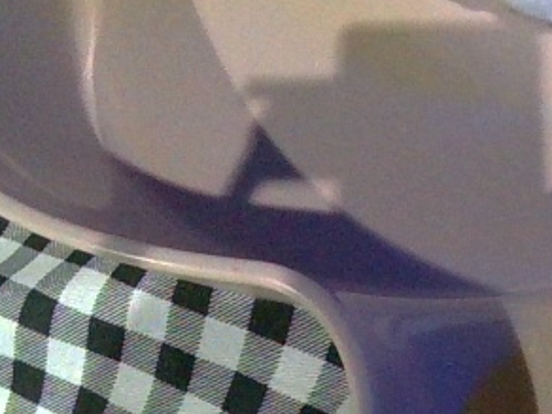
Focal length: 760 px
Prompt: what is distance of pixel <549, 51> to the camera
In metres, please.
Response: 0.155 m

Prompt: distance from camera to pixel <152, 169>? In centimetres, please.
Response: 17.8 cm

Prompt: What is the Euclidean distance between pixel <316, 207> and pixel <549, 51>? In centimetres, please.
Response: 5.8 cm

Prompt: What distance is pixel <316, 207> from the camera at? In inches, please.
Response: 6.3 in

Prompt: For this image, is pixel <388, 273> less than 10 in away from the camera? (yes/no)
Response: yes

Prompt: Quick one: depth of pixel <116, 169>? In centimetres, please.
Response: 17.9 cm

